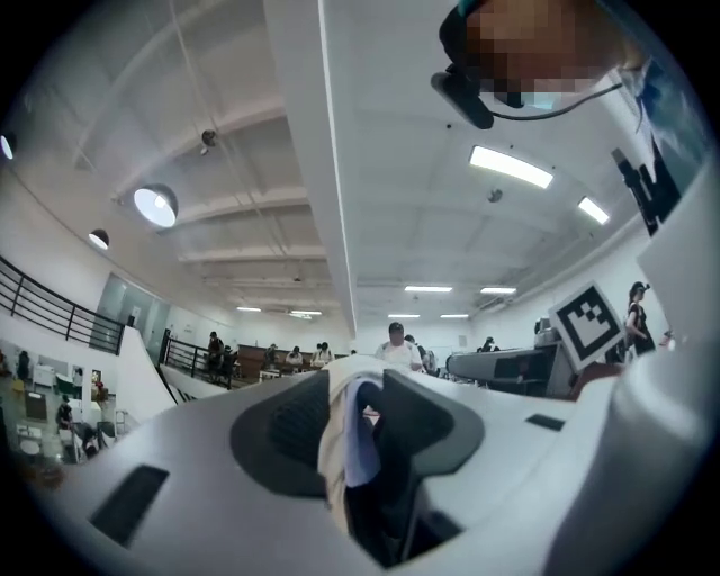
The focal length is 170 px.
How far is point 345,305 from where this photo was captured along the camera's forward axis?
3.20 meters

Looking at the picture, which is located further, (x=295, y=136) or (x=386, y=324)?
(x=386, y=324)

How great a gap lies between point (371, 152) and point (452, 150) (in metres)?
1.22

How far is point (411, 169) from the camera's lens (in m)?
2.30

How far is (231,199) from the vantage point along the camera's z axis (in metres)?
2.71

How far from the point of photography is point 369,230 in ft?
11.71

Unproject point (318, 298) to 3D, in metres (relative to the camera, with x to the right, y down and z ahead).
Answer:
(-1.480, 0.433, 6.258)

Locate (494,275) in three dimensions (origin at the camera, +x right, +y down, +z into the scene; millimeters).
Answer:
(4744, -424, 5000)

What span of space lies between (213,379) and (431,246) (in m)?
7.52

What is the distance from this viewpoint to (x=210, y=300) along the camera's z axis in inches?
215.10

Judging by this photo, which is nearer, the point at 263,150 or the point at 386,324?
the point at 263,150

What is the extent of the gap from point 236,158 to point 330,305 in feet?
17.09

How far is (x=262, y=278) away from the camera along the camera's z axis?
5349mm

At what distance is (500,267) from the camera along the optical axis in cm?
452.3

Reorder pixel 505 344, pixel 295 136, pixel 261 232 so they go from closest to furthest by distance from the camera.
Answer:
pixel 295 136 → pixel 261 232 → pixel 505 344

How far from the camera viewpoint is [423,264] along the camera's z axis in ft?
15.35

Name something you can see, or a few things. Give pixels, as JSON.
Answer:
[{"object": "garment", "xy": [336, 426]}]

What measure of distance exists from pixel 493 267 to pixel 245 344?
9375 mm
